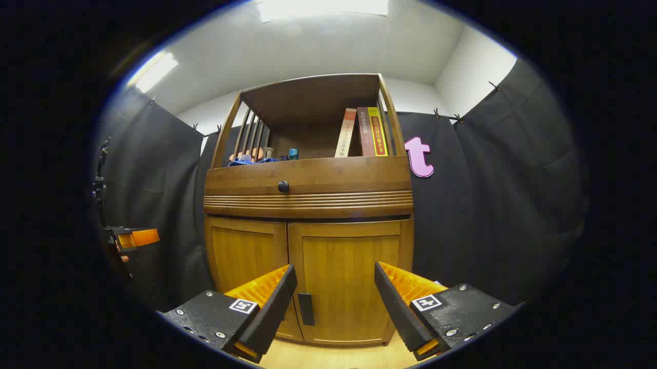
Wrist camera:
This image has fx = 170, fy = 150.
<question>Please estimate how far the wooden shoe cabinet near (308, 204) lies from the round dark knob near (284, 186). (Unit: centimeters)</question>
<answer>Around 7.3 centimeters, point to point.</answer>
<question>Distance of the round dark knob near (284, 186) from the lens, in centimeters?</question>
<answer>It's 36.0 centimeters away.</answer>
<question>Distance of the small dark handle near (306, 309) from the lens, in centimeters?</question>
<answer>I'd estimate 31.7 centimeters.</answer>
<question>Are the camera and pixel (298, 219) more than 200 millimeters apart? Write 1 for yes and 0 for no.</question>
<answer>1</answer>
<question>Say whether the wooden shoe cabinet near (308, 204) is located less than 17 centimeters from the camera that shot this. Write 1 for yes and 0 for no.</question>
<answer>0</answer>
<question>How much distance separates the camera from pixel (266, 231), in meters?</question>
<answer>Its depth is about 0.364 meters.</answer>
